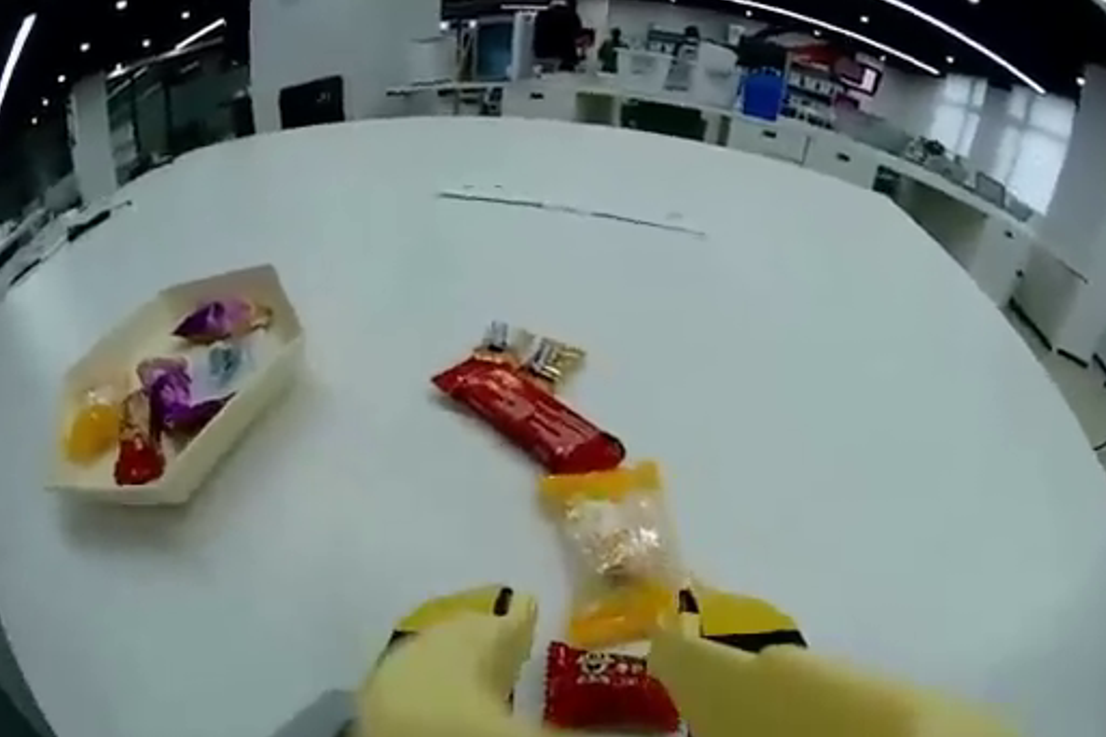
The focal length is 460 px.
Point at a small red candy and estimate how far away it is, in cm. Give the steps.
Position in the image: (496, 391)
Edges: (513, 440), (546, 392)
Size in pixels = √((546 − 513)² + (440 − 392)²) = 58 px
Real size ≈ 2.8 cm
Distance from the camera = focal length × real size / size in pixels = 460 × 2.8 / 58 = 22.2 cm
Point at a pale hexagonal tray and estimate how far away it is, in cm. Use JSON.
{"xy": [261, 384], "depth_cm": 17.7}
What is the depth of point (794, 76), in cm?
403.8
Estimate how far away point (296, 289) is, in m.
0.293
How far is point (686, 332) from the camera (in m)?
0.288
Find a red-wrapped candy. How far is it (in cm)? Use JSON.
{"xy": [596, 688], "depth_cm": 12.0}
